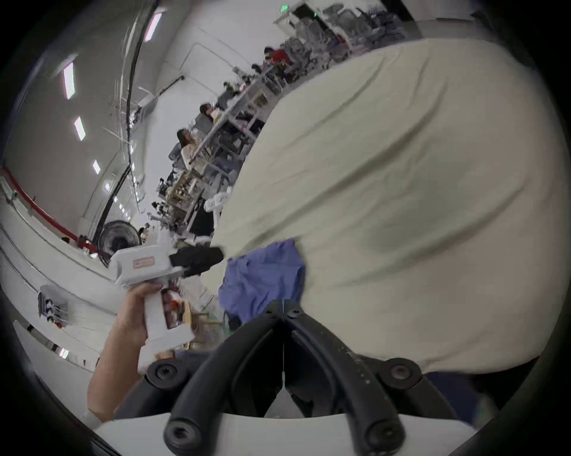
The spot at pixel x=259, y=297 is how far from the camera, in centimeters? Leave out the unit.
35.4

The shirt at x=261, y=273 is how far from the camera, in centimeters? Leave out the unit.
37.9

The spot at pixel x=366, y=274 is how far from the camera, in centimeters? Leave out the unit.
25.6

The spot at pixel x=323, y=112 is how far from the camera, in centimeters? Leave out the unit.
56.9

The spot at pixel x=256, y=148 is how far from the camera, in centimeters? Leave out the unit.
90.5

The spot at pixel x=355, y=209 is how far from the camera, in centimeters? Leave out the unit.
32.0

